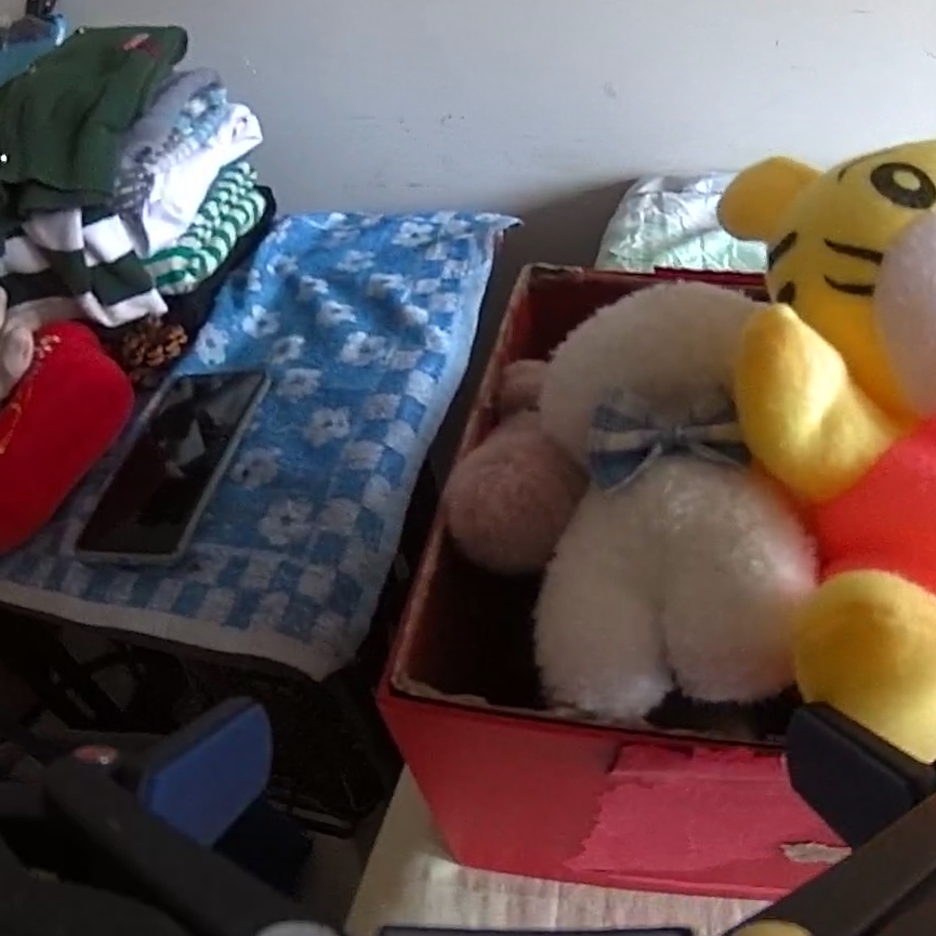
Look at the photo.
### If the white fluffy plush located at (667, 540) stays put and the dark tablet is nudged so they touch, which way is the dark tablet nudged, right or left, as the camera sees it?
right

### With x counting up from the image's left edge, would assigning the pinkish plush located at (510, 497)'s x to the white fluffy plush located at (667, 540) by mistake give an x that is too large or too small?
too small

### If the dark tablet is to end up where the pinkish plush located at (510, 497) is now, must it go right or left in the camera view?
right

